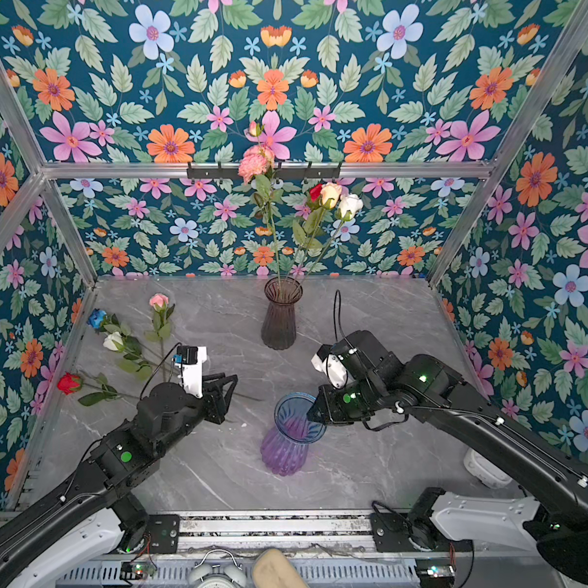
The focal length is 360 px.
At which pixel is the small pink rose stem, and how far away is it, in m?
(161, 331), 1.066 m
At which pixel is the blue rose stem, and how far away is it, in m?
(98, 319), 1.058 m
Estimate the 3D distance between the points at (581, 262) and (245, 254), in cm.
82.8
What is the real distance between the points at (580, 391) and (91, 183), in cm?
125.2
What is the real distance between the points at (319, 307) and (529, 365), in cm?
55.2
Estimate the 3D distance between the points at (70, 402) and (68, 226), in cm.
51.3
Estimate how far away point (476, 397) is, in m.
0.468
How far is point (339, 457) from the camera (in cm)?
85.9
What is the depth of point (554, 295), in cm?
79.2
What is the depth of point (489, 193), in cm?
98.1
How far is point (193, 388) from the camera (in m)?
0.636
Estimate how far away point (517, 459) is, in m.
0.426
